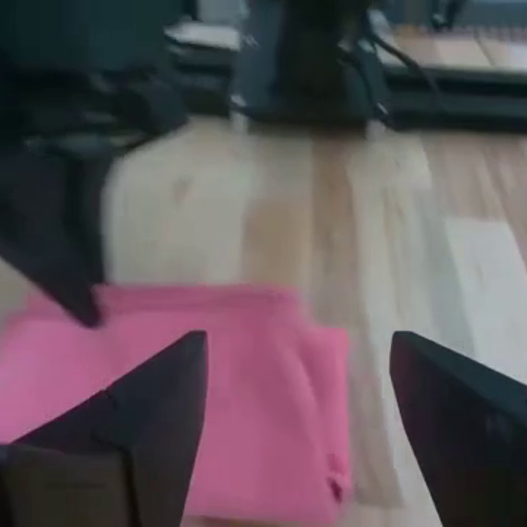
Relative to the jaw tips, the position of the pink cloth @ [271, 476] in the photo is lower.
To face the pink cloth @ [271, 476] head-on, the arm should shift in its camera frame down.
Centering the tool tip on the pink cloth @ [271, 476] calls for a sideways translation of 4 mm to the left.
